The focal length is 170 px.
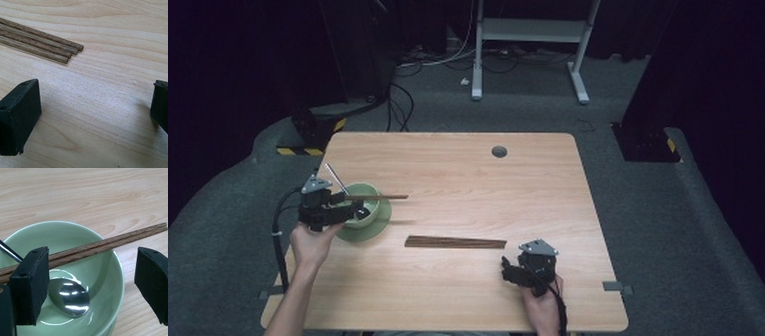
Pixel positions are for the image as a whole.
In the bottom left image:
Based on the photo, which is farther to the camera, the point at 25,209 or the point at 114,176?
the point at 114,176

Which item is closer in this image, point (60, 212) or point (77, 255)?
point (77, 255)

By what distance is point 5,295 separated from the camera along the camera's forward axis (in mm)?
63

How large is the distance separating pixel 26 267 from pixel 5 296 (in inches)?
0.68

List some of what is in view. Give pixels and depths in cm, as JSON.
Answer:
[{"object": "green bowl", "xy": [105, 270], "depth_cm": 17.8}]

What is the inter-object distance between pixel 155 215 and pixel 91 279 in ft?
0.628

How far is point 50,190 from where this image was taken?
31.0 centimetres

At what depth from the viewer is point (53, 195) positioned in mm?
306

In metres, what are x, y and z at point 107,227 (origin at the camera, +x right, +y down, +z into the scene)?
(0.038, -0.040, 0.280)

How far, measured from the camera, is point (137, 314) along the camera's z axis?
0.208 m

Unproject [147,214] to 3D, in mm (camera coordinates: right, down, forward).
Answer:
(114, -68, 311)

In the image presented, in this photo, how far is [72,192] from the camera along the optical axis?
31.7cm

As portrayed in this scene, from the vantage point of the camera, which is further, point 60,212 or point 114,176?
point 114,176

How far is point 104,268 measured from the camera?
0.180 meters

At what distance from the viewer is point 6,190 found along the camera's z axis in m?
0.295

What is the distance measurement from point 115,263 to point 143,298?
8.8 cm

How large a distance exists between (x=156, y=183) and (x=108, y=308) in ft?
1.061

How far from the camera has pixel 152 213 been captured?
12.37 inches
